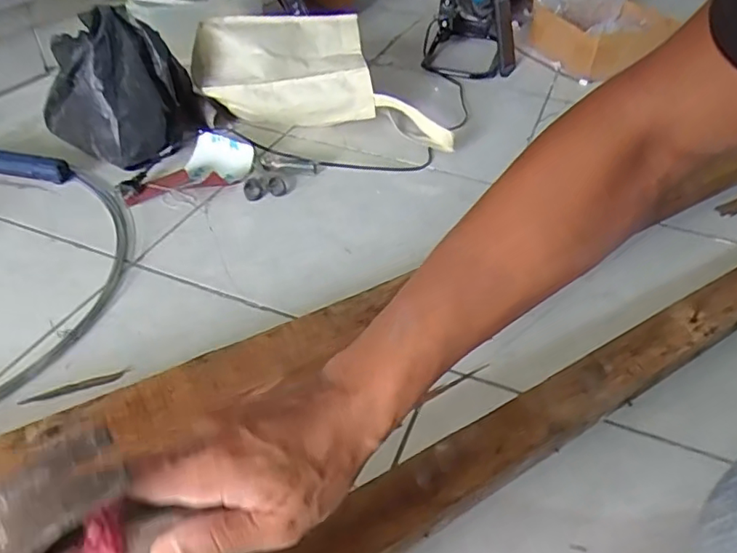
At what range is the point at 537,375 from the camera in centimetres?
76.6

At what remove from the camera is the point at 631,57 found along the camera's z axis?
1.270 metres

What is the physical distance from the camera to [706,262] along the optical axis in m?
0.788

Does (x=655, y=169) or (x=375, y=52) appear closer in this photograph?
(x=655, y=169)

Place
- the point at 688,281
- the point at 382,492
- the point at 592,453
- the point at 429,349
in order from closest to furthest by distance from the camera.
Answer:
the point at 429,349
the point at 382,492
the point at 592,453
the point at 688,281

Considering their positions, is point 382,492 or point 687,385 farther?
point 687,385

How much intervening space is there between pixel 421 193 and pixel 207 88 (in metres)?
0.387

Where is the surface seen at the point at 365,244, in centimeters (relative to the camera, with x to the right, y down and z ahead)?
(-0.4, -4.3, 77.8)

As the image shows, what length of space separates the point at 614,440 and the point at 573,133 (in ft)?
1.124

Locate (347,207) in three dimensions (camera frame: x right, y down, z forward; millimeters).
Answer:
(-31, -103, 843)

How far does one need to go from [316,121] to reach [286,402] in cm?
74.2

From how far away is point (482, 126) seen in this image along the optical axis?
1.042 metres

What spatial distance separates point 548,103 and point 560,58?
8.53 inches

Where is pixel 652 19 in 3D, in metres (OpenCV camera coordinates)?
(0.707, -0.640, 1.408)

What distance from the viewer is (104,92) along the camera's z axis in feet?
2.631

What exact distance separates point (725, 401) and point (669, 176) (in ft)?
1.380

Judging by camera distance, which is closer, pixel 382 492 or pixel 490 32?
pixel 382 492

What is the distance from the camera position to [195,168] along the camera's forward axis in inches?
35.11

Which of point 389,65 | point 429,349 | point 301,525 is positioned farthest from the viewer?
point 389,65

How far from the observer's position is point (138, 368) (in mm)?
601

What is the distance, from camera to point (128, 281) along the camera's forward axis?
683 mm

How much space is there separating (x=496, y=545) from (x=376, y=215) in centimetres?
50.0

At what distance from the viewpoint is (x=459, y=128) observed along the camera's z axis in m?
1.028
